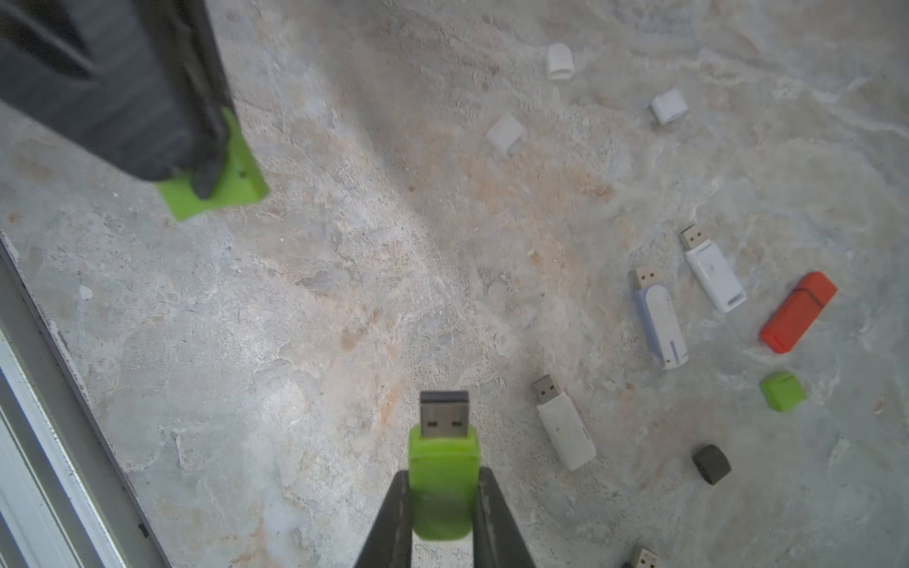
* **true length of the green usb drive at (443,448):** 1.6 inches
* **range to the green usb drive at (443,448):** 3.2 inches
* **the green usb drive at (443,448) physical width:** 0.7 inches
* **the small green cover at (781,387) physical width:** 0.9 inches
